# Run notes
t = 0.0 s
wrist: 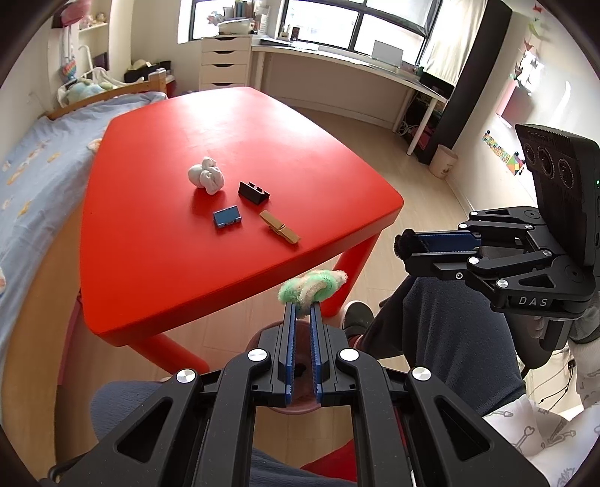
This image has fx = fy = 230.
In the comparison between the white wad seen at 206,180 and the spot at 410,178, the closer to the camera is the white wad seen at 206,180.
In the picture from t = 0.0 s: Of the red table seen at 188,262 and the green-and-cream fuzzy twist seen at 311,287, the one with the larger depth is the red table.
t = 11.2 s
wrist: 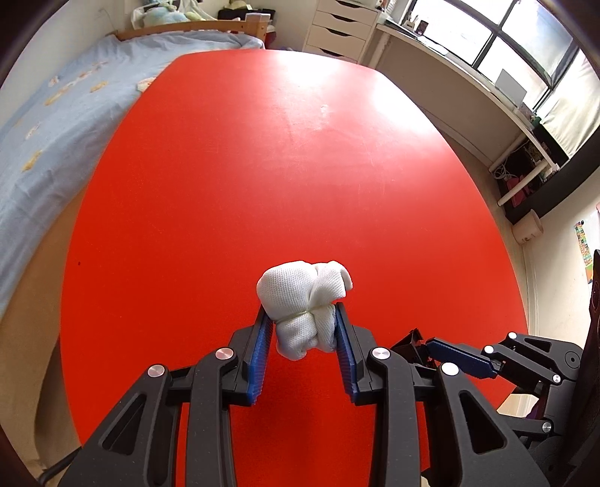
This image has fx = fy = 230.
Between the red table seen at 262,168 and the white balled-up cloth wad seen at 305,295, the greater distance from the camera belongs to the red table.
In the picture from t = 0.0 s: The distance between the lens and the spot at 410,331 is 31.4 cm.
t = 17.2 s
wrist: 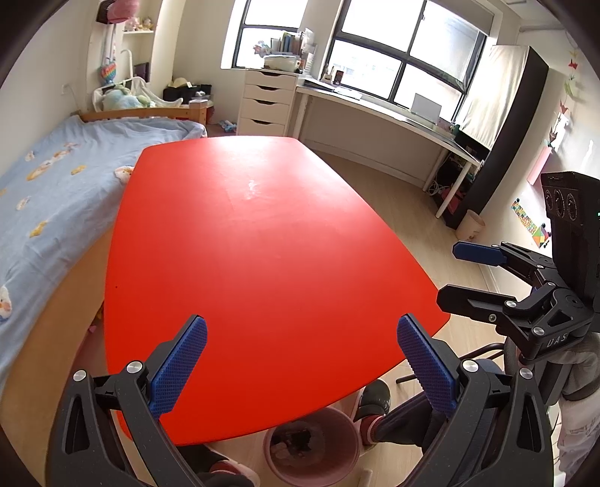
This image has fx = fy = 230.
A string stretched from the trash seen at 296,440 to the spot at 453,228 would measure 182.5 cm.
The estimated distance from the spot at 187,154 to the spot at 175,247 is 34.3 cm.
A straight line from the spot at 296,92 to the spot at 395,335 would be 148.8 cm long.
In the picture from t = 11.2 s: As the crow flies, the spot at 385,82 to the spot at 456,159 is 26.8 cm.
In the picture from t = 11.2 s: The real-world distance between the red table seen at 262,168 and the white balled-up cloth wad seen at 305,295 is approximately 14.6 cm.
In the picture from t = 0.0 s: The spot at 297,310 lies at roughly 11.9 cm from the camera.
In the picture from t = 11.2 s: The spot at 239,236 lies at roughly 16.7 cm from the camera.
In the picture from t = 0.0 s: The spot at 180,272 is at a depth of 22.5 cm.
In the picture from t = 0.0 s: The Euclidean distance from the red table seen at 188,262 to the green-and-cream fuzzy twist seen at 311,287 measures 17.6 cm.
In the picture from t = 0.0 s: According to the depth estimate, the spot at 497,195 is 104.6 cm from the camera.
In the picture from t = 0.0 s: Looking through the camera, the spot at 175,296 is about 20.9 cm away.
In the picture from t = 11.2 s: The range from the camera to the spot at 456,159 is 31.1 cm.
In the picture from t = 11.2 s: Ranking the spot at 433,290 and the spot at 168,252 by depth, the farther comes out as the spot at 433,290.
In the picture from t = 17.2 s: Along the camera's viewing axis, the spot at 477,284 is 121.6 cm out.
